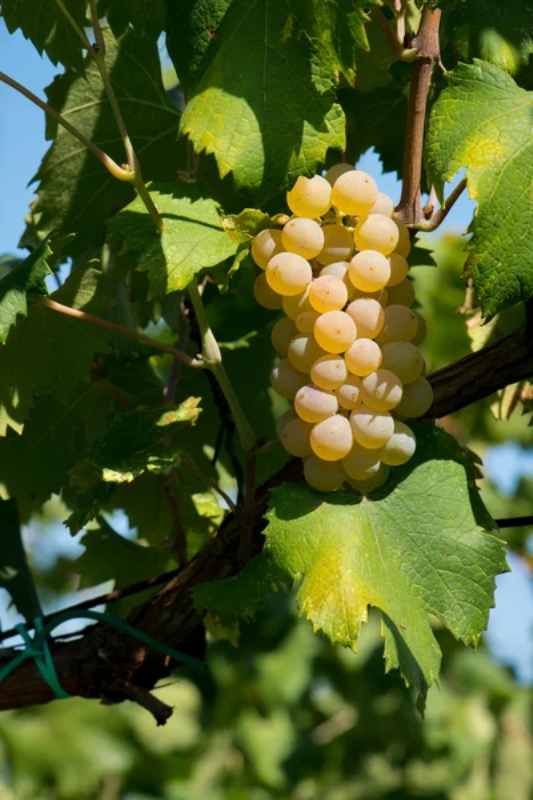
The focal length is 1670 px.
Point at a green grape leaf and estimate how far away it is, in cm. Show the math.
Location: (393, 555)
Opposite edges: (268, 550), (505, 566)
Apparent size = √((505 - 268)² + (566 - 550)²) = 238 px
True size ≈ 8.8 cm
Distance = focal length · true size / apparent size = 1670 · 8.8 / 238 = 61.7 cm
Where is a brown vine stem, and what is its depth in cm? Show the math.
Location: (417, 115)
Opposite edges: (407, 224), (428, 6)
Apparent size = √((428 - 407)² + (224 - 6)²) = 219 px
True size ≈ 8.4 cm
Distance = focal length · true size / apparent size = 1670 · 8.4 / 219 = 64.1 cm
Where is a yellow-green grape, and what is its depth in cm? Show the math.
Location: (355, 192)
Opposite edges: (332, 200), (376, 184)
Apparent size = √((376 - 332)² + (200 - 184)²) = 47 px
True size ≈ 1.7 cm
Distance = focal length · true size / apparent size = 1670 · 1.7 / 47 = 60.4 cm
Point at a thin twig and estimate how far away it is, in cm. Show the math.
Location: (121, 331)
Opposite edges: (39, 299), (204, 364)
Apparent size = √((204 - 39)² + (364 - 299)²) = 177 px
True size ≈ 7.4 cm
Distance = focal length · true size / apparent size = 1670 · 7.4 / 177 = 69.8 cm
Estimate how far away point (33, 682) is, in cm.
76.6
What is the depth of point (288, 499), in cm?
62.5
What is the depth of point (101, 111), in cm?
76.8
